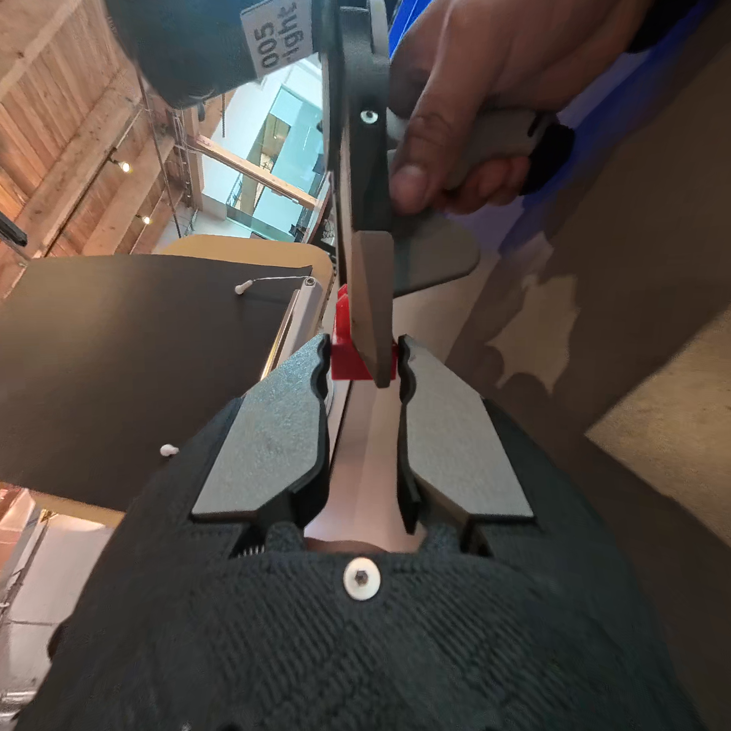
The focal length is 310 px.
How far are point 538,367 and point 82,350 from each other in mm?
454

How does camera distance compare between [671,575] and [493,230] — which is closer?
[671,575]

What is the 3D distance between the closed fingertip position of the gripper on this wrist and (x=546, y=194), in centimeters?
13.9

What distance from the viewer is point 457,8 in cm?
10.5

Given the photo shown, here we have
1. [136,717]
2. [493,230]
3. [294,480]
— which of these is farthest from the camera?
[493,230]

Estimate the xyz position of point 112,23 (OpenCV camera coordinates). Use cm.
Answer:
(-9.1, -12.4, 11.1)

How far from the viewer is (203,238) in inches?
16.04

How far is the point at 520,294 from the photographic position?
6.78 inches

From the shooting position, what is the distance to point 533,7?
105 mm

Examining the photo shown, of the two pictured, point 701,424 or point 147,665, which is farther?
point 701,424

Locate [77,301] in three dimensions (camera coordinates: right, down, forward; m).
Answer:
(-0.367, -0.082, 0.390)

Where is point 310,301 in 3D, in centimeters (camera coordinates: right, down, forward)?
(-5.9, -6.8, 32.6)

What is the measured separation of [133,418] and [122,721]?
1.089 feet

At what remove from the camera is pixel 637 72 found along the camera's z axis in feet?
0.495

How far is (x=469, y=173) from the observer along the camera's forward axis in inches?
5.89

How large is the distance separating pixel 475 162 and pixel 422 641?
0.176 metres

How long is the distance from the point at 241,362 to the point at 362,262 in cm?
24.3

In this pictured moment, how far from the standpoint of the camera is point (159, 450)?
11.28 inches

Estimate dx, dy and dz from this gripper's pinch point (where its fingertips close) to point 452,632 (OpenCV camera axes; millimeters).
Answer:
(13, 53, -108)

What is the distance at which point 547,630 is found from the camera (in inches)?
1.75

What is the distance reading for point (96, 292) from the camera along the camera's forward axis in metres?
0.390

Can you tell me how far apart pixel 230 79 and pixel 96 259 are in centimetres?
41.1

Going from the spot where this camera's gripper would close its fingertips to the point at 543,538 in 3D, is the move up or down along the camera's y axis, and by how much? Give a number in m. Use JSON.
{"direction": "down", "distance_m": 0.048}

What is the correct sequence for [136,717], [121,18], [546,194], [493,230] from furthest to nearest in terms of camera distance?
[493,230], [546,194], [121,18], [136,717]

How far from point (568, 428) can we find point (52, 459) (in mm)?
420

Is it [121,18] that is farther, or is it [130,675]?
[121,18]

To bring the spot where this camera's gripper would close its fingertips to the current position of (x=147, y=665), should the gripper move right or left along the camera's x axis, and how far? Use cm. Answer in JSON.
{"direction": "left", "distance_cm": 2.9}
